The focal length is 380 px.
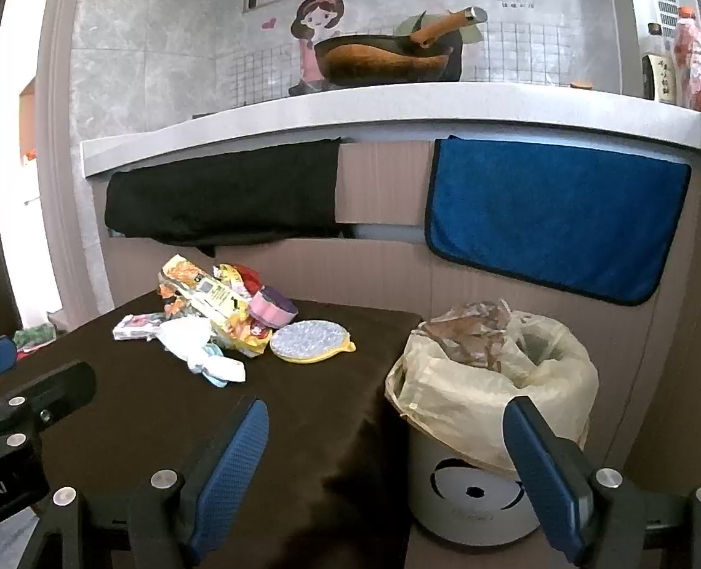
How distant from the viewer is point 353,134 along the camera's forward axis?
21.91 inches

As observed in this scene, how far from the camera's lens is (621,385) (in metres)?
0.486

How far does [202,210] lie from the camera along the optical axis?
677 mm

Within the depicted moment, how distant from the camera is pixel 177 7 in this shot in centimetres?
96.3

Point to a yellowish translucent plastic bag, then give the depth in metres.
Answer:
(486, 382), 0.351 metres

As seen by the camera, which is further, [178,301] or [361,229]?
[361,229]

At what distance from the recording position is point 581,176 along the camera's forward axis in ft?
1.384

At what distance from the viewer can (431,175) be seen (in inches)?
20.08

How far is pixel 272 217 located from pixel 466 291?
0.340 metres

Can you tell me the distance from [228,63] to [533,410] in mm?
1487

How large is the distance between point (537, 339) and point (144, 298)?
73.5 centimetres

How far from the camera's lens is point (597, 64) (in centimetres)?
74.2

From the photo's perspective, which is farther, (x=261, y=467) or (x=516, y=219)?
(x=516, y=219)

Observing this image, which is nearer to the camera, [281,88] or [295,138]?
[295,138]

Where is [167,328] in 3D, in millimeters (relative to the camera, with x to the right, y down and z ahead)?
(-230, 53, 431)

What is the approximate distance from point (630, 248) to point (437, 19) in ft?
2.858

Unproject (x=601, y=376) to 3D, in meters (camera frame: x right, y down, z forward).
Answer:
(0.399, 0.145, 0.497)

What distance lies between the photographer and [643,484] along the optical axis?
0.412 meters
